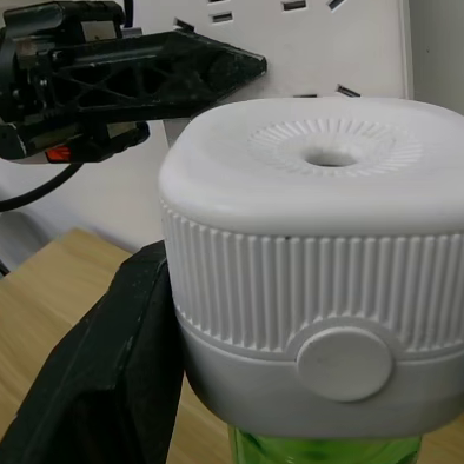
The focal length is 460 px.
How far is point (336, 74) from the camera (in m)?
0.166
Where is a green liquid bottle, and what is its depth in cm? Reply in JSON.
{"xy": [322, 458], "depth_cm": 8.0}
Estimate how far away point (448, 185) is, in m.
0.062
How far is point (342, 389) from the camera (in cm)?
6.4
